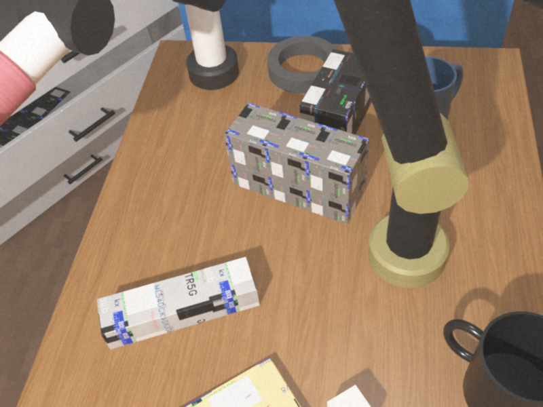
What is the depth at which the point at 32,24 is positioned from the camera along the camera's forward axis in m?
0.56

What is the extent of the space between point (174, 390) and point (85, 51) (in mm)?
360

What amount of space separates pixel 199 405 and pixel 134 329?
11.1 cm

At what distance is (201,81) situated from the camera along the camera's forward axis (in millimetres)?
941

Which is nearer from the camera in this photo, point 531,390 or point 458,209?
point 531,390

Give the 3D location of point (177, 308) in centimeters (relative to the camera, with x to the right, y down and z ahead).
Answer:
(-10.4, 11.6, 67.8)

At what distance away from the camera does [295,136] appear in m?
0.75

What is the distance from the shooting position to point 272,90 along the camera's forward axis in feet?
3.10

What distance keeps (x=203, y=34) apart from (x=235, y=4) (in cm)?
29.3

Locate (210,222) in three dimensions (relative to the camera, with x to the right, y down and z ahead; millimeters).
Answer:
(-79, 25, 795)

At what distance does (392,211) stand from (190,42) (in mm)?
540

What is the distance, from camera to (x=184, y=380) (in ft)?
2.18

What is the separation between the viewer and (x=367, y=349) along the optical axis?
671 mm

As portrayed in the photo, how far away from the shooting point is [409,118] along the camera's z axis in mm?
524

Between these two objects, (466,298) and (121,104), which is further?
(121,104)

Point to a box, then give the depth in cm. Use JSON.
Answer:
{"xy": [337, 94], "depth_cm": 82.5}

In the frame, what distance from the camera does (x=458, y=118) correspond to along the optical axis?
88.1cm

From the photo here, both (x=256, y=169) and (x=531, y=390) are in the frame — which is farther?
(x=256, y=169)
